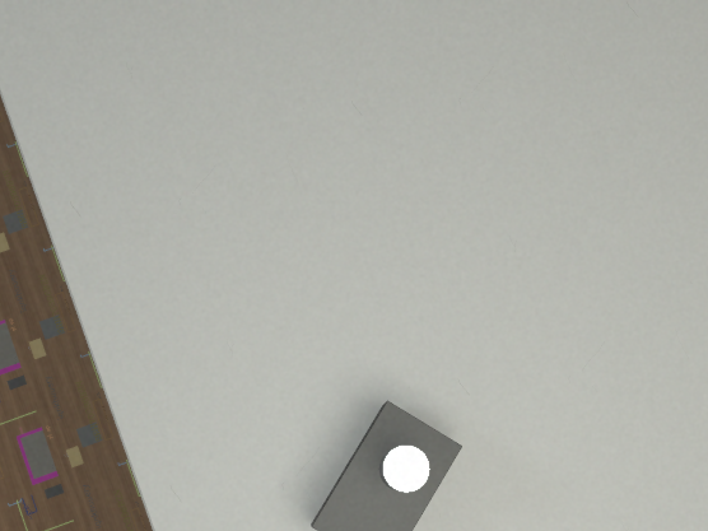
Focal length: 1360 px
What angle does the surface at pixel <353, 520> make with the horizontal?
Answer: 0°
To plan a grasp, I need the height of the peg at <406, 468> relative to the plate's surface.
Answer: 5.7 cm
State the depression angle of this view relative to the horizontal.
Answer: 81°
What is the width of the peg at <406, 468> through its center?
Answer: 3.6 cm
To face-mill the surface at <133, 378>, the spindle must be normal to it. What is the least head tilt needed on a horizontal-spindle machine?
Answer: 90°
